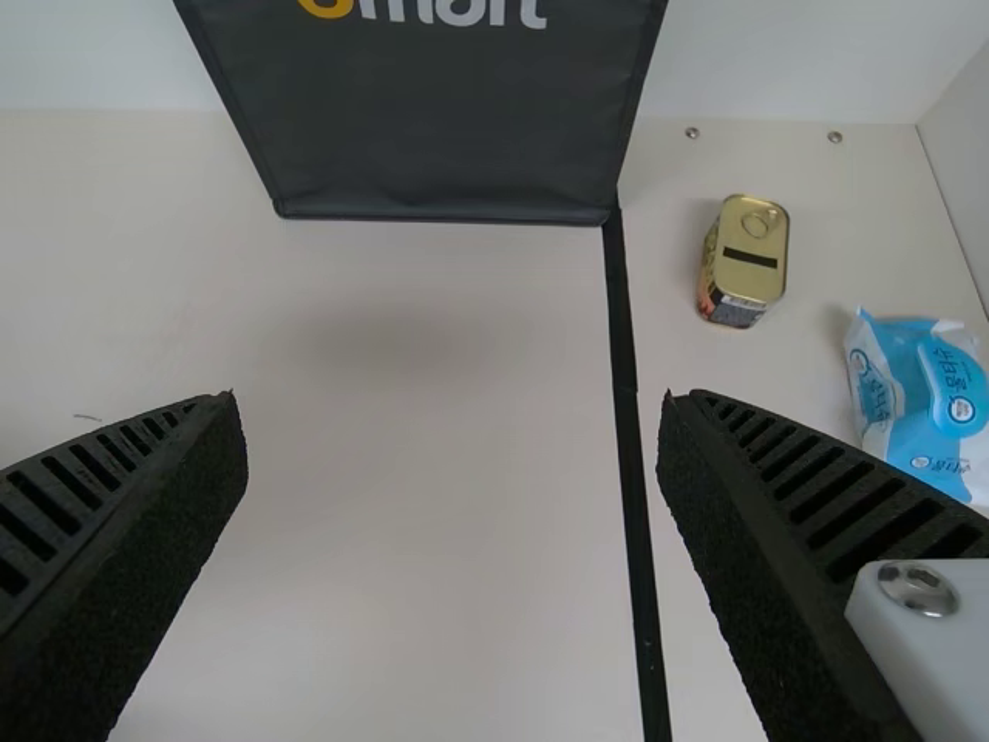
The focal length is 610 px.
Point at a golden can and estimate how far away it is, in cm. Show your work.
Position in the image: (744, 266)
Edge pixels: (736, 327), (753, 198)
Span in the image = √((753 − 736)² + (327 − 198)²) = 130 px
Real span ≈ 10.7 cm
Depth = focal length × real span / span in the image = 610 × 10.7 / 130 = 50.2 cm
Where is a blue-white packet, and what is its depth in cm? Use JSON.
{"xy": [915, 371], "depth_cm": 42.2}
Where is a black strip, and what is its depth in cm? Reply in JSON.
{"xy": [620, 308], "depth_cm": 50.4}
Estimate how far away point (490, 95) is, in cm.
41.8
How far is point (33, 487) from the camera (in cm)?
8.1
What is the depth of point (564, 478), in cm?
44.3
